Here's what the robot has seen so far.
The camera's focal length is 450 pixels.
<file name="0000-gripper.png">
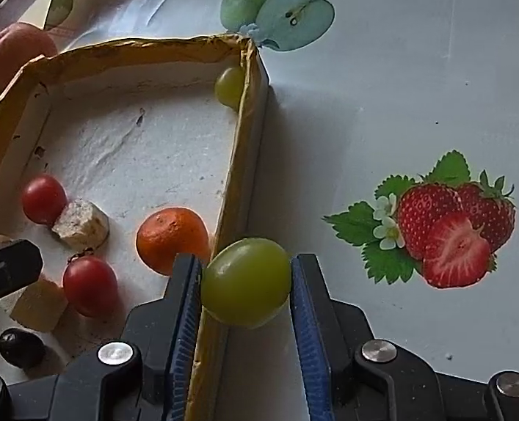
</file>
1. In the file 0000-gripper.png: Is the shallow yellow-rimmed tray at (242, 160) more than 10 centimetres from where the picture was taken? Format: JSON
{"value": true}
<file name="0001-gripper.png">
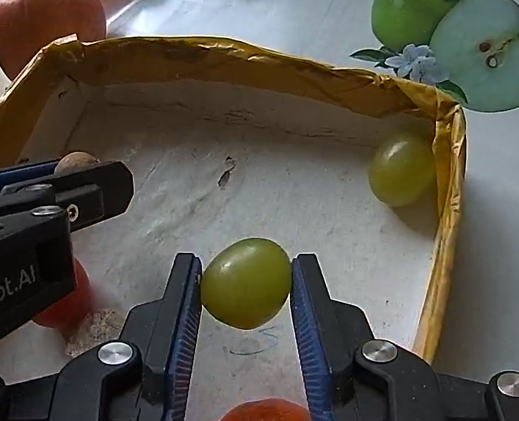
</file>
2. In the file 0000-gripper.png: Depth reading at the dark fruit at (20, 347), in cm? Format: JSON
{"value_cm": 21.7}
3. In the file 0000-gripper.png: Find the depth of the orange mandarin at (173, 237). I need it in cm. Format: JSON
{"value_cm": 21.1}
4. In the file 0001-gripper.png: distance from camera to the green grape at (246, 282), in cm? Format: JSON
{"value_cm": 11.3}
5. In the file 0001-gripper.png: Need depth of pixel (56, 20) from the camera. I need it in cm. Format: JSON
{"value_cm": 20.3}
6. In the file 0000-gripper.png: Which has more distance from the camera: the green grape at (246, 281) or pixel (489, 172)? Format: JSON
{"value": "pixel (489, 172)"}
